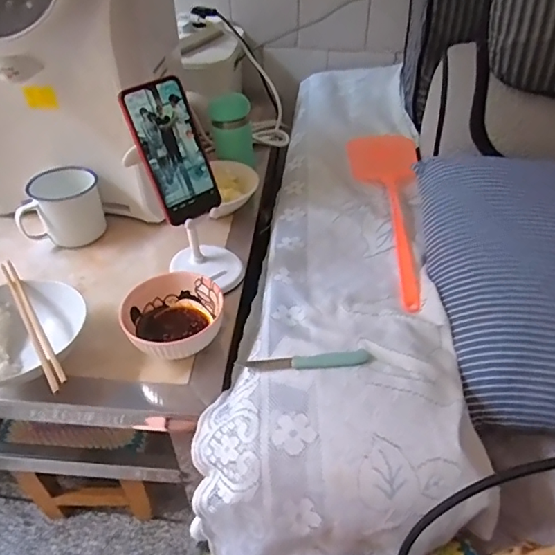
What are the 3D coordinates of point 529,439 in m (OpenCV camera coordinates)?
(0.304, 0.195, 0.585)

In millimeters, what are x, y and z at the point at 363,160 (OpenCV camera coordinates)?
(170, -232, 958)

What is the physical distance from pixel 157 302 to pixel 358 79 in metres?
0.727

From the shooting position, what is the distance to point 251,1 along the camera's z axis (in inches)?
40.87

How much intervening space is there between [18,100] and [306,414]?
1.882 feet

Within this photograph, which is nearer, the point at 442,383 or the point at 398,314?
the point at 442,383

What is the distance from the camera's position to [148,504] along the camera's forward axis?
0.900m

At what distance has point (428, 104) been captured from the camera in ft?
2.882

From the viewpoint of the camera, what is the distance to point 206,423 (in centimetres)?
49.6

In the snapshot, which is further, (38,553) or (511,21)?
(38,553)

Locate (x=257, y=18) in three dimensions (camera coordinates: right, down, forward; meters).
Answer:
(-0.043, -0.567, 1.061)

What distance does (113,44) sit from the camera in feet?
1.946

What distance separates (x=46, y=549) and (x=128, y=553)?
0.517 feet

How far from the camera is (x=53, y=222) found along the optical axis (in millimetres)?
701

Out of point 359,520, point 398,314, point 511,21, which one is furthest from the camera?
point 511,21

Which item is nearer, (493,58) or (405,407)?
(405,407)

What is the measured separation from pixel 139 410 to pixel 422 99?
73.1 centimetres

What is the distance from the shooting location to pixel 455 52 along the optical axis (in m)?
0.808

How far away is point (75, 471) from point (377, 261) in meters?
0.545

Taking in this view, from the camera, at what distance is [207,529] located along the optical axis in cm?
49.3

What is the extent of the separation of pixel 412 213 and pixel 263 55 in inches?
23.11

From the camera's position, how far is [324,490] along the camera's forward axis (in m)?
0.445

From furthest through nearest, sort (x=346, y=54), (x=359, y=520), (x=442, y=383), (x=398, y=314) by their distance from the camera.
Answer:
(x=346, y=54) → (x=398, y=314) → (x=442, y=383) → (x=359, y=520)
